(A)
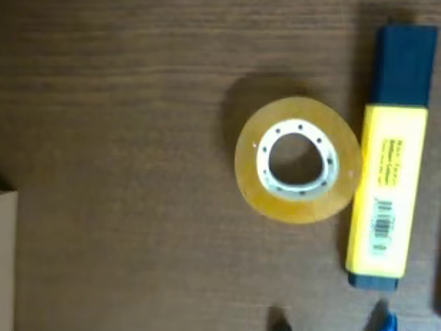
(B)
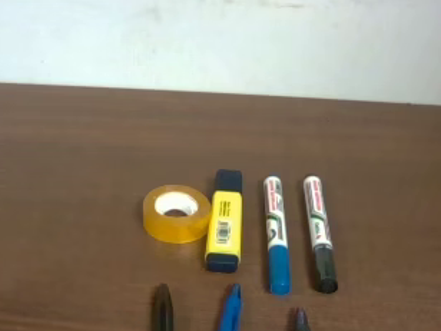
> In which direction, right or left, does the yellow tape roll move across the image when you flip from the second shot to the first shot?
right
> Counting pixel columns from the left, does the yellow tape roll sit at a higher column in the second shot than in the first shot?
no
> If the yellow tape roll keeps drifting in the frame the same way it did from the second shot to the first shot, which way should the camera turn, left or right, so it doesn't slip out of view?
right
